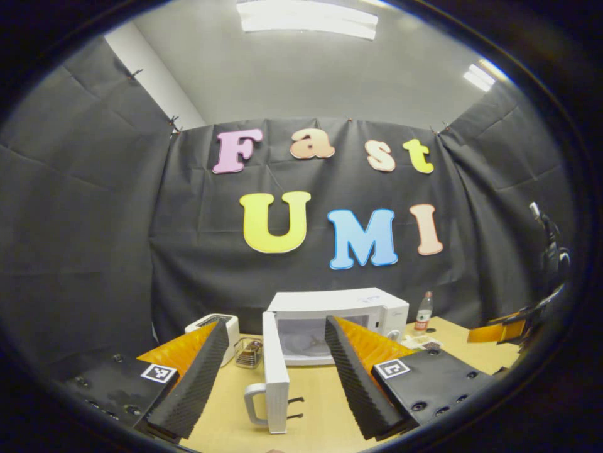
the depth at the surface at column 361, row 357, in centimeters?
around 8.4 centimeters
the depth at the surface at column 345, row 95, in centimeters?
around 199.1 centimeters
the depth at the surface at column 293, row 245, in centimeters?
around 92.7 centimeters
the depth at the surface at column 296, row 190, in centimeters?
around 101.1 centimeters
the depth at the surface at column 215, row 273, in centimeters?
around 85.8 centimeters
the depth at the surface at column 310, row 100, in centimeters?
around 212.9 centimeters
